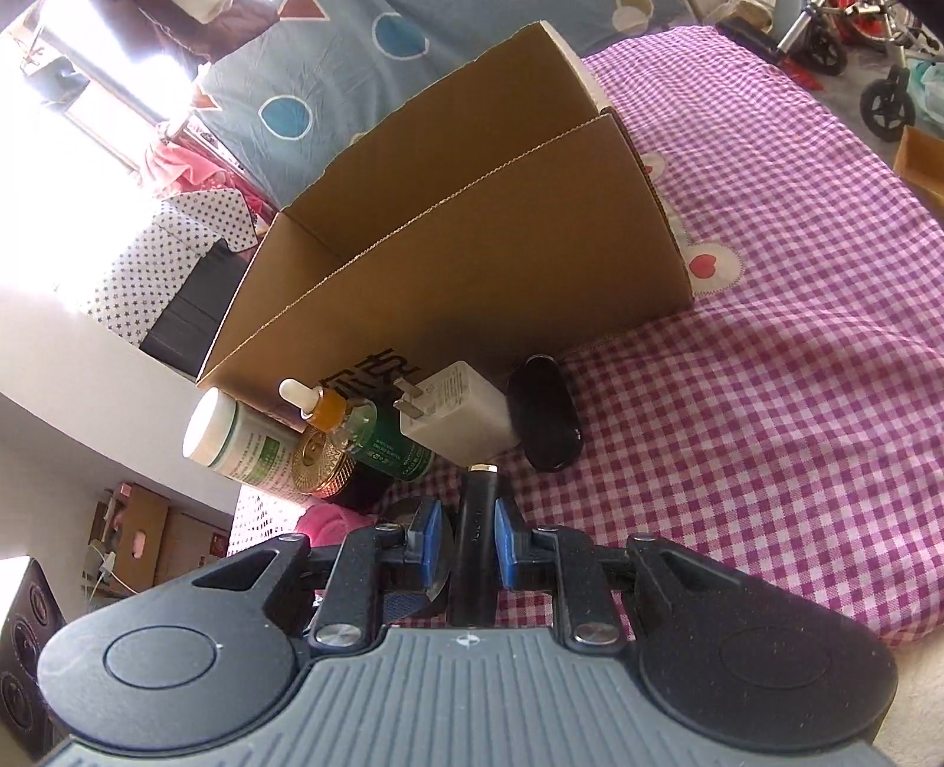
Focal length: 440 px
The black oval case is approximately 0.03 metres in width.
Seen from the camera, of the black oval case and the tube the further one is the black oval case.
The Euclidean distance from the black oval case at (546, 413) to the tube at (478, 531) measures 0.09 metres.
